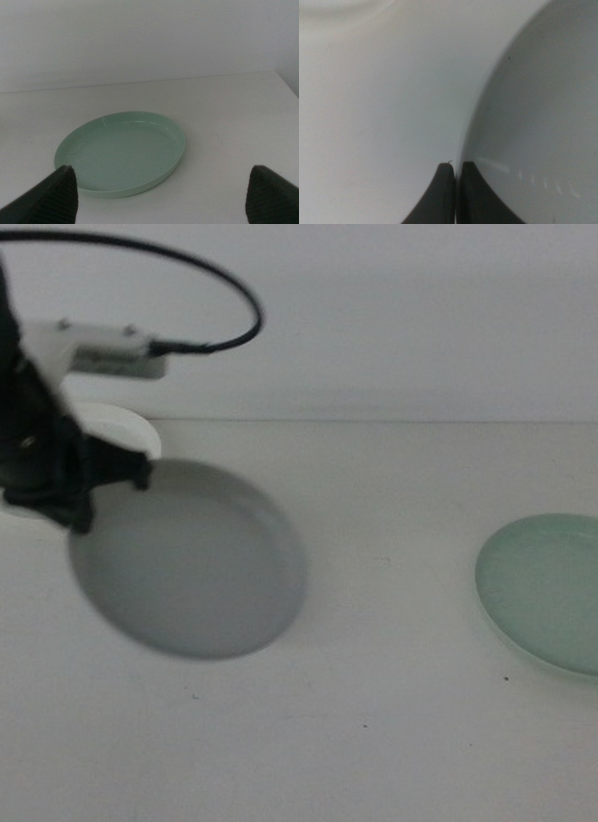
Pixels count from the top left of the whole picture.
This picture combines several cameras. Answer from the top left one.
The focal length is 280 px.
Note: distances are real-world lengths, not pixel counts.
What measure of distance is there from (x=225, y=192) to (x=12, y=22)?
1.741ft

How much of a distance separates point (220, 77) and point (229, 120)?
0.606ft

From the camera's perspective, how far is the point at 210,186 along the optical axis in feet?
1.095

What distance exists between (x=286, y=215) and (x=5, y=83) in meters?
0.681

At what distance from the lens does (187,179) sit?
0.348 metres

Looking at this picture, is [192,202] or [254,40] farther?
[254,40]

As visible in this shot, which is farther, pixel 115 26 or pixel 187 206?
pixel 115 26

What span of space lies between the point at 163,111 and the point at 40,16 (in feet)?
1.052

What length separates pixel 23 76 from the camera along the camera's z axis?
63.8cm

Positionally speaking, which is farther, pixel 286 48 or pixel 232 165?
pixel 286 48

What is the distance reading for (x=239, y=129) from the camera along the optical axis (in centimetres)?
43.2

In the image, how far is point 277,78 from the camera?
58.7 centimetres

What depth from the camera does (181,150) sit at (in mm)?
385

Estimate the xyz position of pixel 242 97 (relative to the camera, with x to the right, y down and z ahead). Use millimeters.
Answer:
(170, -26, 525)

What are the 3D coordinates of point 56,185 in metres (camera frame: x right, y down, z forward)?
(-0.032, 0.025, 0.096)

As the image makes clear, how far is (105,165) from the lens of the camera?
385 millimetres

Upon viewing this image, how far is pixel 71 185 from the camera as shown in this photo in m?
0.109
